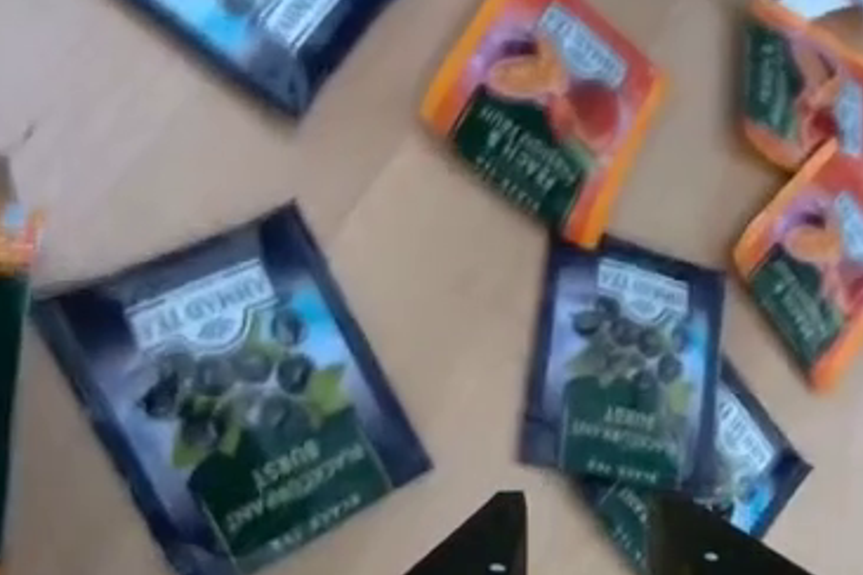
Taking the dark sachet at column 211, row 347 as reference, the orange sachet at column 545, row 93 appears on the right side in the photo.
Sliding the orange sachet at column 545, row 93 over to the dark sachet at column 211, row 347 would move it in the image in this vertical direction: down.
